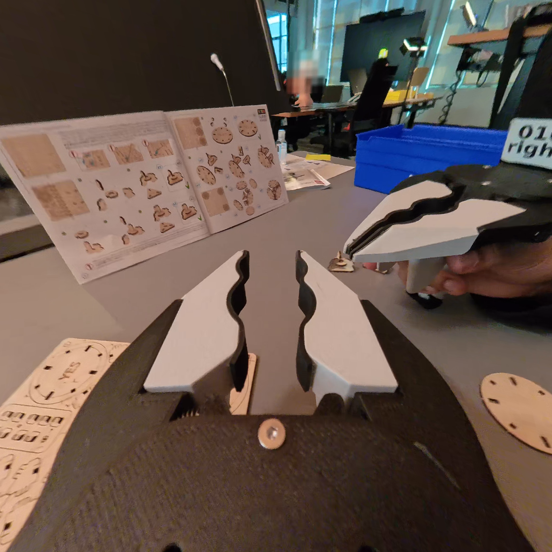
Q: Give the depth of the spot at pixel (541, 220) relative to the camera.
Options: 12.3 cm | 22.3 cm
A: 12.3 cm
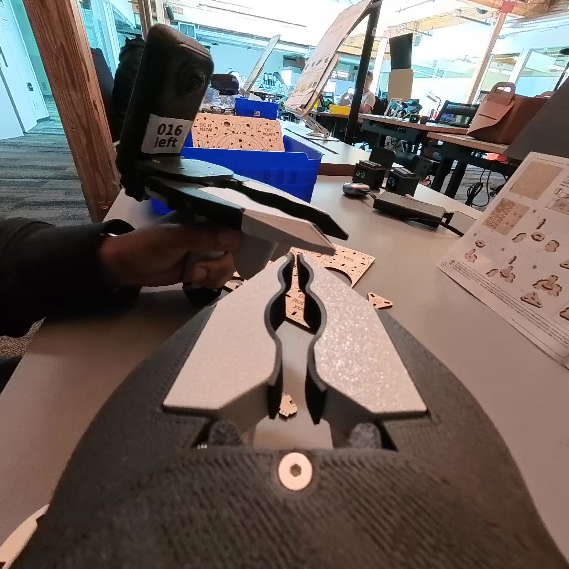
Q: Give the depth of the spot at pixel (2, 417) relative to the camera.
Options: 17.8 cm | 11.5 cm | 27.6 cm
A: 17.8 cm
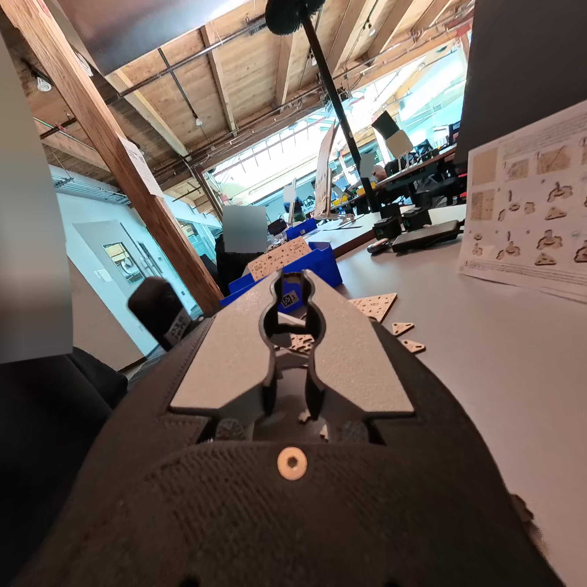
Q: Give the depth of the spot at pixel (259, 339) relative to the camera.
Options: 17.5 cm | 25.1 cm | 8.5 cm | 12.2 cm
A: 8.5 cm
